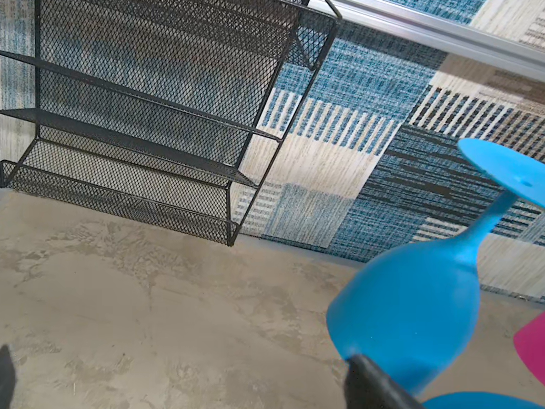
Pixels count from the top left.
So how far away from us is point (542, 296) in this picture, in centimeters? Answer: approximately 88.9 centimeters
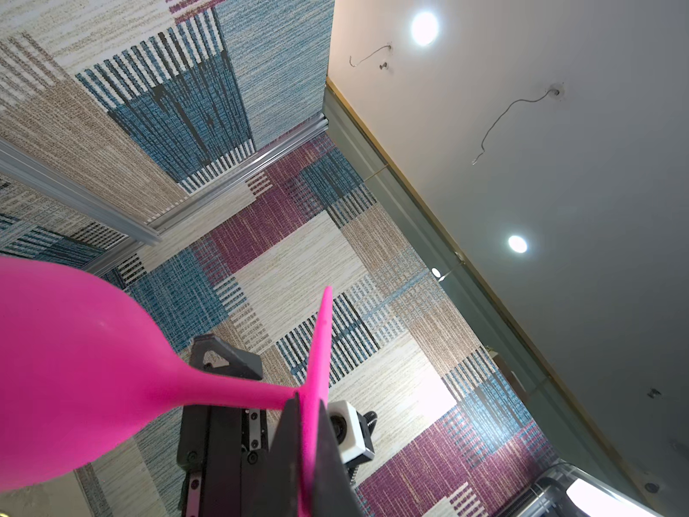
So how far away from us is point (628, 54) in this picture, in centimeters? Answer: approximately 119.9 centimeters
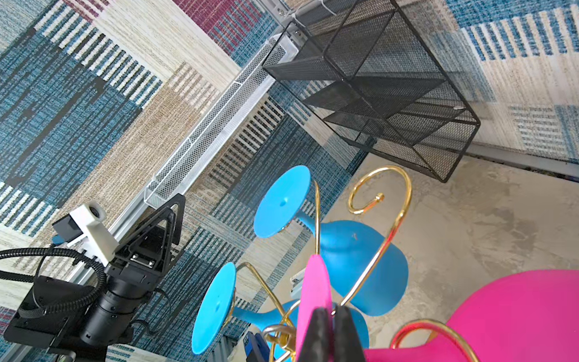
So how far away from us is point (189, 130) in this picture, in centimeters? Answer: approximately 72.6 centimeters
